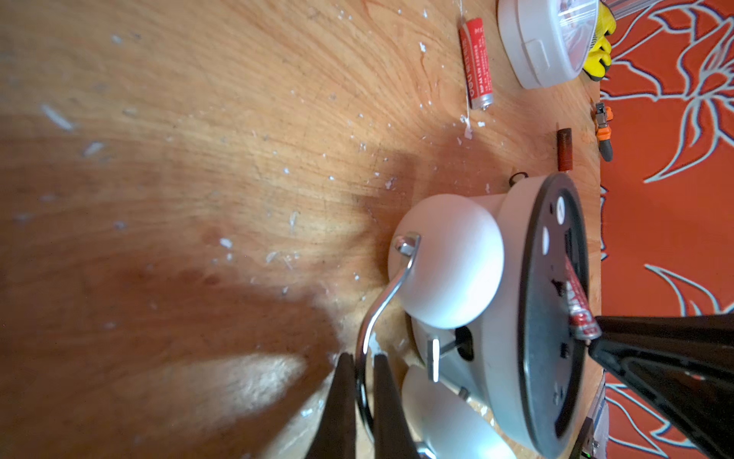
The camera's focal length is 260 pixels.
Question: Looking at this photo, would you say the surface at column 469, row 217 is nearer to the camera than the surface at column 576, row 381?
a) No
b) Yes
Answer: b

Question: Find the distance between the surface at column 288, row 344 and the camera.
a) 8.8 cm
b) 18.2 cm
Answer: a

Question: Estimate how far the surface at column 576, row 381 lies from the surface at column 401, row 428 in the physical scene.
a) 12.7 cm
b) 27.2 cm
Answer: a

